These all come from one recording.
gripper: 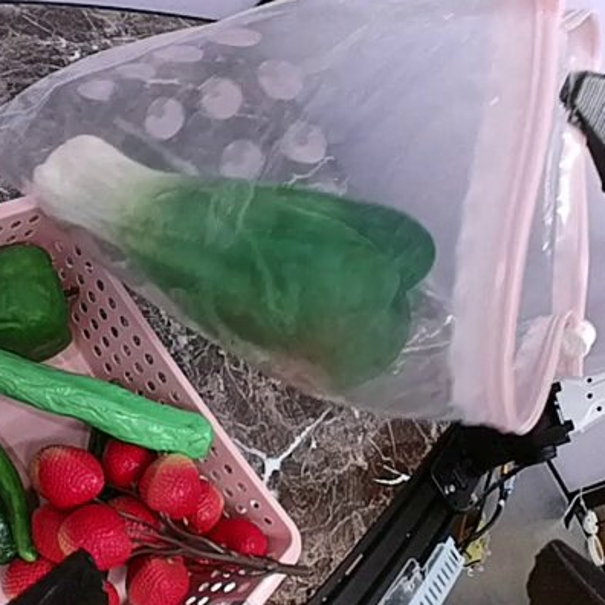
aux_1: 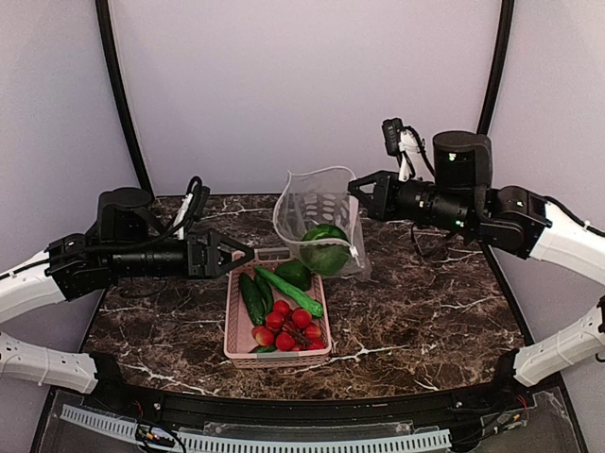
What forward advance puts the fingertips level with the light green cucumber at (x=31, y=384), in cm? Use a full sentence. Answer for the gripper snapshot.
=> Measured along the approach axis, the fingertips are short of the light green cucumber at (x=31, y=384) by 16.3 cm.
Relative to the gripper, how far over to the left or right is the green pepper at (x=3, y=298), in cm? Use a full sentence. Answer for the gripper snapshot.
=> The off-center distance of the green pepper at (x=3, y=298) from the gripper centerline is 18.7 cm to the left.
